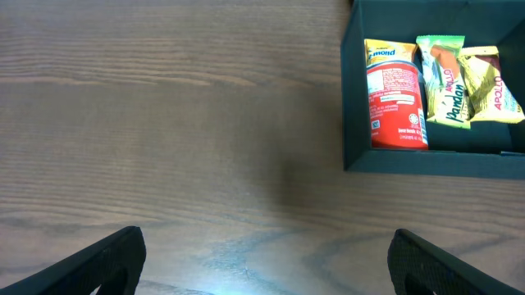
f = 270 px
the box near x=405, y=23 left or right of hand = right
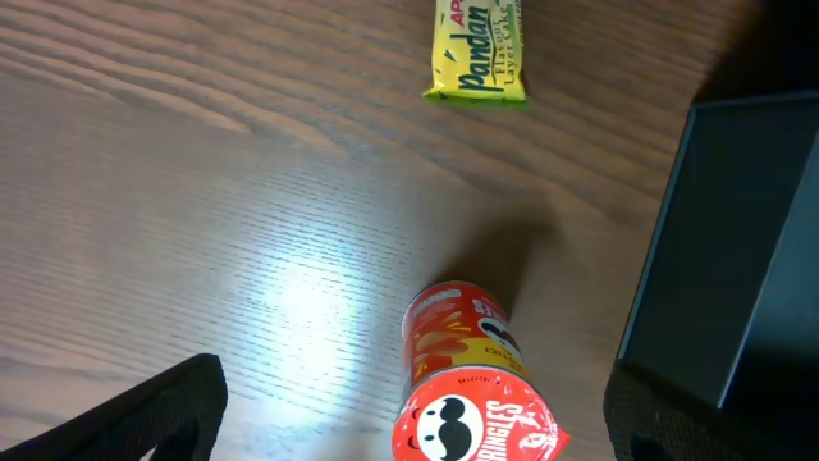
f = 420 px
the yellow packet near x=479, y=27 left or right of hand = right
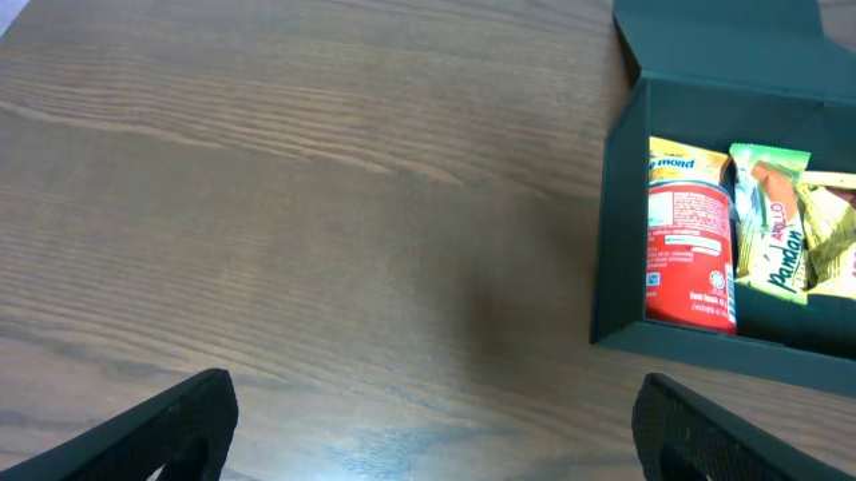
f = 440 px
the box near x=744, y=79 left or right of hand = right
